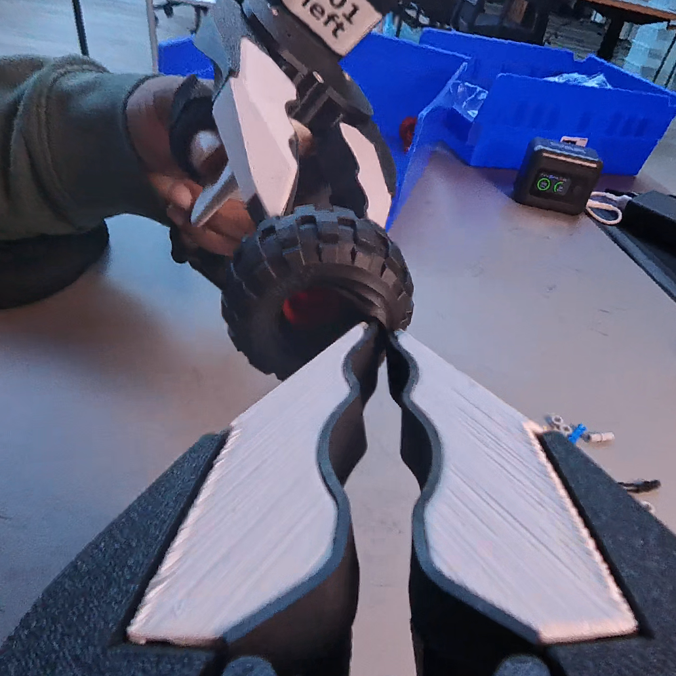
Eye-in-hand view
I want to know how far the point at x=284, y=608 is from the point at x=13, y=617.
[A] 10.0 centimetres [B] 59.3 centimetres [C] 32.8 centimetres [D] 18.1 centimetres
[D]
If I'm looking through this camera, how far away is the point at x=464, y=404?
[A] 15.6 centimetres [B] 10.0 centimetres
[B]
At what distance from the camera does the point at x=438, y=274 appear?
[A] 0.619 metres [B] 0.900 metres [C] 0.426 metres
[C]
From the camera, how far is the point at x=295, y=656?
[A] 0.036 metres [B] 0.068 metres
[B]
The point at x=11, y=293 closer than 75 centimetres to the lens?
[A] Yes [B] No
[A]
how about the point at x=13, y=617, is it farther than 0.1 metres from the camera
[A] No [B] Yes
[B]
